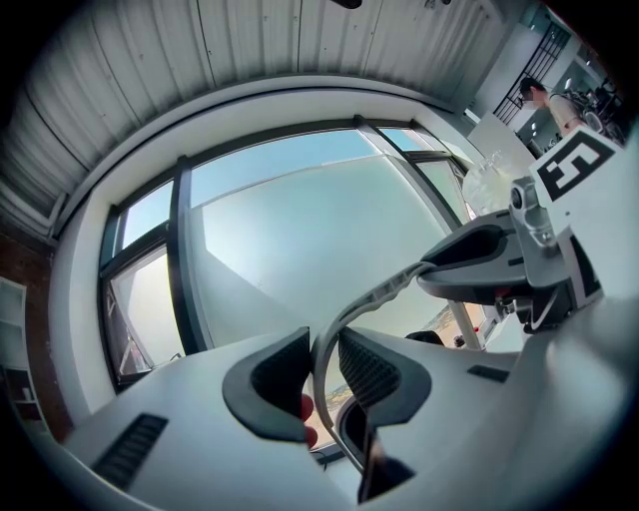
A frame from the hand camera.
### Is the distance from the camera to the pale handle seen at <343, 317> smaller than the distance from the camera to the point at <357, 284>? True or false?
true

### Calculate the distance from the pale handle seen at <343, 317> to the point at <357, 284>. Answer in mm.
673 mm

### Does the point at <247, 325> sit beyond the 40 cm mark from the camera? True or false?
true

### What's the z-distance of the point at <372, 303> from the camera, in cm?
11.6 cm

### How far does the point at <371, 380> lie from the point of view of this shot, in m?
0.071 m

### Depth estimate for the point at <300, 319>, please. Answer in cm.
66.6 cm

